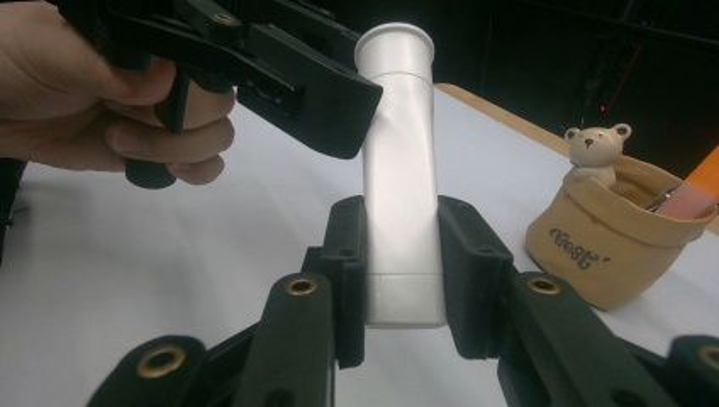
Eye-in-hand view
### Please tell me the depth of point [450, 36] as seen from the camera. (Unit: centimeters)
133.1 centimeters

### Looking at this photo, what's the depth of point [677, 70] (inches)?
58.8 inches

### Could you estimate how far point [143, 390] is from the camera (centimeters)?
5.0 centimeters

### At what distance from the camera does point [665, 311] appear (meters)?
0.245 meters

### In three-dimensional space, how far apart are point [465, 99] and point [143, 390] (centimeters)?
62.1 centimeters

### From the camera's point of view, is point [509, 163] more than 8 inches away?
yes

